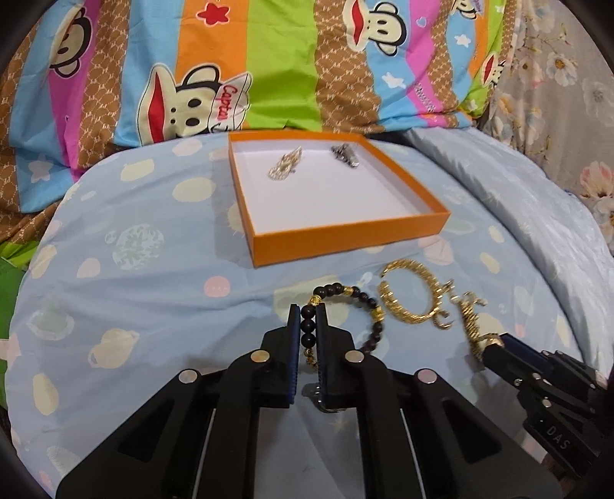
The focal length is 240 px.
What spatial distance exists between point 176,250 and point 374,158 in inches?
11.28

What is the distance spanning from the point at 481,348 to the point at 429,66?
0.756 meters

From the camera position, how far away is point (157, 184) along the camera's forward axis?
0.224 m

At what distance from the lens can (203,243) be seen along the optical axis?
181mm

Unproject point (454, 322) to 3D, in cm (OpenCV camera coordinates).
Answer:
(12.2, 6.1, 16.2)

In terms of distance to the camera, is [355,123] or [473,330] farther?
[355,123]

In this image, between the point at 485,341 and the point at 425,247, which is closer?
the point at 485,341

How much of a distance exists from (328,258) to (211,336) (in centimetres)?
10.7

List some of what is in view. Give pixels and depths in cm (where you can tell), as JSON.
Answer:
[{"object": "black bead bracelet", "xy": [370, 307]}, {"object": "orange box", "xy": [345, 238], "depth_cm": 18.4}, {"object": "colourful quilt", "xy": [269, 58], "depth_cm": 33.2}]

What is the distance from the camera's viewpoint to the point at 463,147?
0.433 meters

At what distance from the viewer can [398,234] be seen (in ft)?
0.680

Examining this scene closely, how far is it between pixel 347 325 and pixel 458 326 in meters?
0.101

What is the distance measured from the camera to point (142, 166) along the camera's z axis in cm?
24.8

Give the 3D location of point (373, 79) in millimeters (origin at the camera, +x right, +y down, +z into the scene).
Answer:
(151, -385, 419)

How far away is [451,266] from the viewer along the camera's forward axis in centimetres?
20.7

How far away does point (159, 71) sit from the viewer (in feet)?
0.816

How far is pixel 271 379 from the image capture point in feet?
0.231
